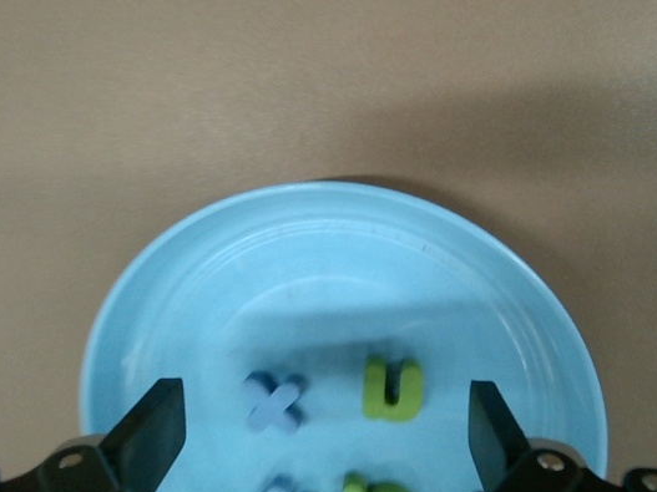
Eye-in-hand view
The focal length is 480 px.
Question: gripper to the blue plate near (190, 282): go left or go right?
Answer: left

Question: If the hand keeps moving straight where it points, how far until the fingertips are level with the blue plate near (190, 282)? Give it in cm.
Answer: 3.4

Question: If I want the jaws centered on the blue plate near (190, 282) vertically in the wrist view, how far up or down do I go? Give it in cm.
Answer: up by 3.6

